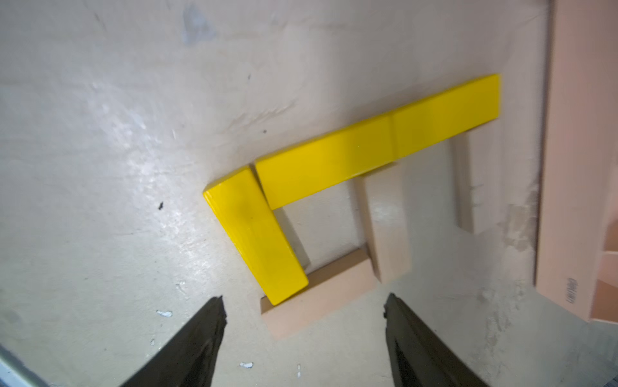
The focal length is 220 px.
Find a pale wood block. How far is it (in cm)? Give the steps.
Position in the image: (344, 280)
Endpoints: (265, 322), (371, 267)
Size in the image = √((371 − 265)² + (322 − 267)²) = 119 px
Real size ≈ 8.9 cm
Distance from the camera = focal length × real size ÷ size in the image = 220 × 8.9 ÷ 119 = 16.5 cm
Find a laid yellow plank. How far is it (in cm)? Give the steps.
Position in the image: (434, 118)
Endpoints: (438, 93), (455, 134)
Size in the image = √((455 − 438)² + (134 − 93)²) = 44 px
Real size ≈ 3.1 cm
Distance from the camera = focal length × real size ÷ size in the image = 220 × 3.1 ÷ 44 = 15.5 cm
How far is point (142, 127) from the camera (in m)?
0.118
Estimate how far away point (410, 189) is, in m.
0.177
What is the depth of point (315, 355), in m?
0.199
